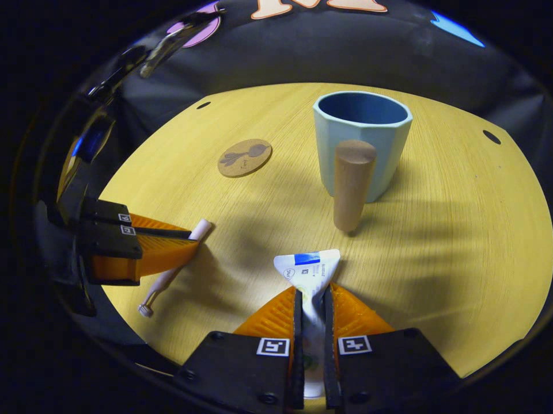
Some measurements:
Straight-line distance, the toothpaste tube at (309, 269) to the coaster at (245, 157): 19.8cm.
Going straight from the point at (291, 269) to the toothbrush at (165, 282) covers 16.2cm.
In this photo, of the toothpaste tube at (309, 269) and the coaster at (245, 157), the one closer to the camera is the toothpaste tube.
